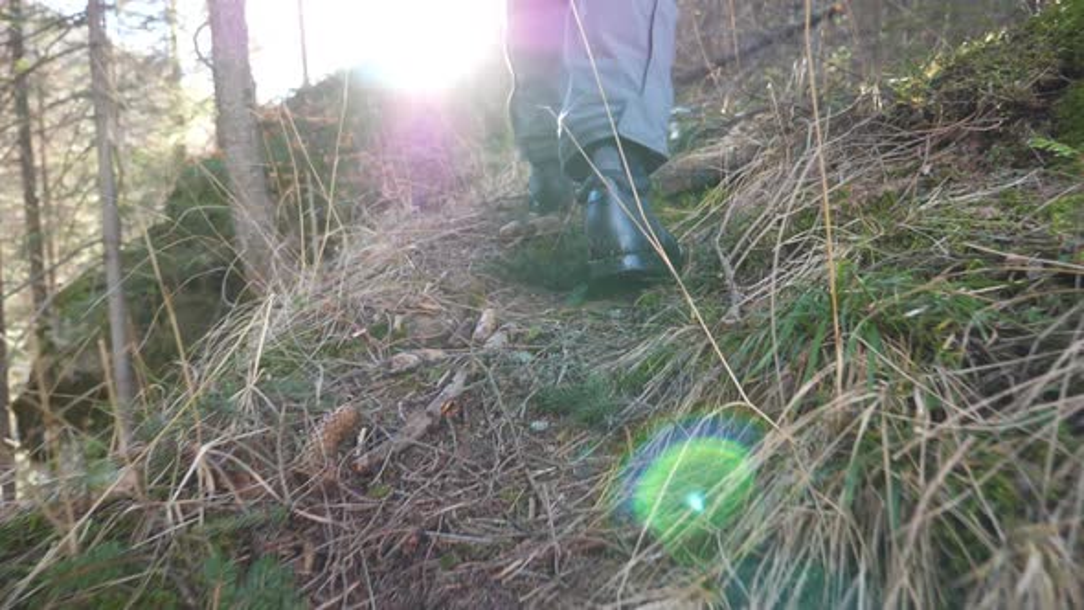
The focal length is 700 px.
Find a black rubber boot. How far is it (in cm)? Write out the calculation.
Position in the image: (623, 221)
Endpoints: (605, 146), (640, 280)
Size in the image = sqrt((640 - 605)^2 + (280 - 146)^2) = 138 px
Real size: about 19.3 cm
Depth = focal length * real size / size in the image = 700 * 19.3 / 138 = 97.9 cm
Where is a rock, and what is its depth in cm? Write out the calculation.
Position in the image: (715, 158)
Endpoints: (660, 190), (768, 118)
Size in the image = sqrt((768 - 660)^2 + (190 - 118)^2) = 130 px
Real size: about 22.9 cm
Depth = focal length * real size / size in the image = 700 * 22.9 / 130 = 123.3 cm
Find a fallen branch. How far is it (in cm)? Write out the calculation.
Position in the image: (414, 425)
Endpoints: (355, 471), (467, 375)
Size in the image = sqrt((467 - 355)^2 + (471 - 375)^2) = 148 px
Real size: about 16.6 cm
Depth = focal length * real size / size in the image = 700 * 16.6 / 148 = 78.5 cm
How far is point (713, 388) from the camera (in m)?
0.719
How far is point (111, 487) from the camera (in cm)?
68.4
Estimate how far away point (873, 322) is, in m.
0.665
